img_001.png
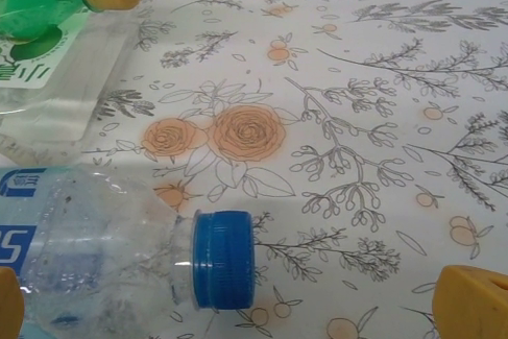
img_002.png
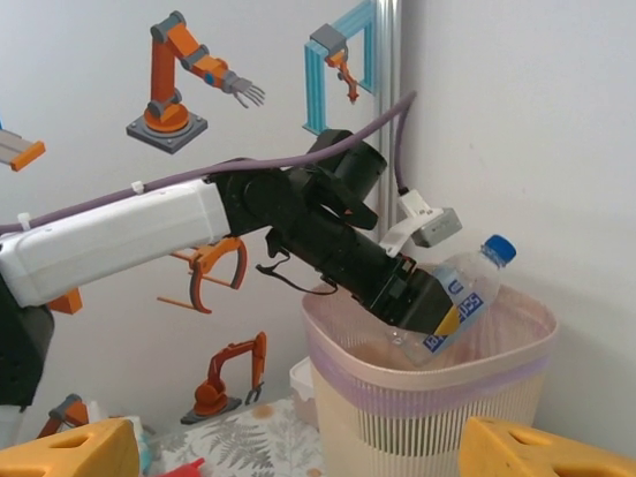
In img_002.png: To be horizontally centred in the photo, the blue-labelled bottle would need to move left.
